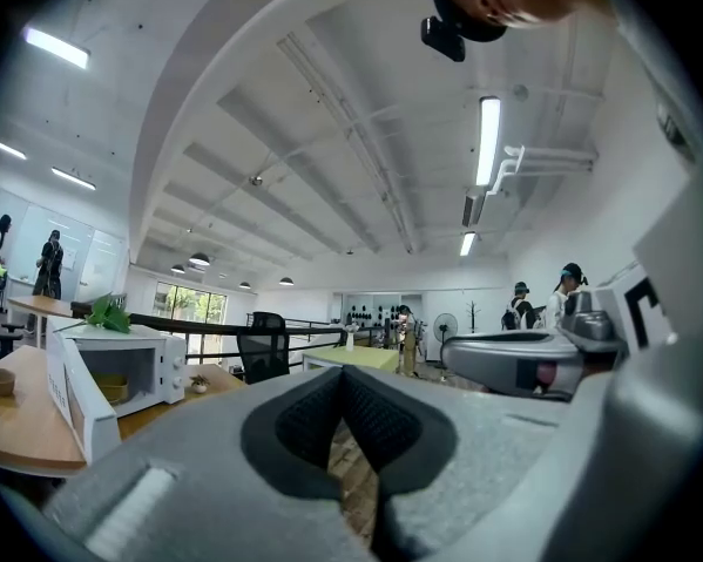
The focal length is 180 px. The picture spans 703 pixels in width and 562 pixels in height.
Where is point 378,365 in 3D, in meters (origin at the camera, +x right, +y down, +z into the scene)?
(0.246, 0.757, 1.503)

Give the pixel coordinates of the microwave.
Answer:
[143, 366]

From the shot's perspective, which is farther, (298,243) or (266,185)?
(298,243)

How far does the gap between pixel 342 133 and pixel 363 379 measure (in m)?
2.769

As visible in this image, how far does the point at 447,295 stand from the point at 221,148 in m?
6.095

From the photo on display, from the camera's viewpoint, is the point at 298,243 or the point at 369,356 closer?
the point at 369,356

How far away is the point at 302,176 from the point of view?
2.772 m

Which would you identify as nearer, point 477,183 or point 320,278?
point 477,183

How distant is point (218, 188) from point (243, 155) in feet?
3.870

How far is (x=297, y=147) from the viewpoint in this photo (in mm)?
2313

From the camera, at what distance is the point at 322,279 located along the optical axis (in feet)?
19.862

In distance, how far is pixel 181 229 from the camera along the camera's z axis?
3.793 metres

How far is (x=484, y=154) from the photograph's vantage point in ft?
4.768

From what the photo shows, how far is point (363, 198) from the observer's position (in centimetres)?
350.0

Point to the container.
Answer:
[113,388]

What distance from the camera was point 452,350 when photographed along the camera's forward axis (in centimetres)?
12.4

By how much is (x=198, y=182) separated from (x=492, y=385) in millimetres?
4748

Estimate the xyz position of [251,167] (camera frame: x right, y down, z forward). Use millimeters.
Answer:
(-1830, -2131, 2694)

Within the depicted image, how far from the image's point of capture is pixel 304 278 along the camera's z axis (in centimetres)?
626.0
